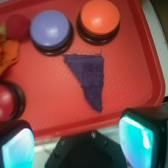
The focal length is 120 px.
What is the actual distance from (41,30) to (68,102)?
155mm

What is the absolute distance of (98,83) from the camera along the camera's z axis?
0.788 ft

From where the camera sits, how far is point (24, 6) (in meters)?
0.254

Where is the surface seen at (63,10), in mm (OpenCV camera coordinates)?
(-45, -169, 256)

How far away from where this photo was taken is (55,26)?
0.727 ft

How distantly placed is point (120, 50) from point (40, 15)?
18.0 cm

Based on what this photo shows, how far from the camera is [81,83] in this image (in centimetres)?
23.9

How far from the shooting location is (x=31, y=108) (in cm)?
24.2

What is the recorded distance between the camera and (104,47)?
0.251 metres

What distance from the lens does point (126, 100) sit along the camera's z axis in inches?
9.63

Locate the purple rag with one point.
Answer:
(90,78)

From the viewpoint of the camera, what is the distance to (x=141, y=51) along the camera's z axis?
0.254 m

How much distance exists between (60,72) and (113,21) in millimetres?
147

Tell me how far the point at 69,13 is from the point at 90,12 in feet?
0.204

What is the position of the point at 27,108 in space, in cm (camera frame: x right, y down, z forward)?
(-12.2, 5.4, 24.1)
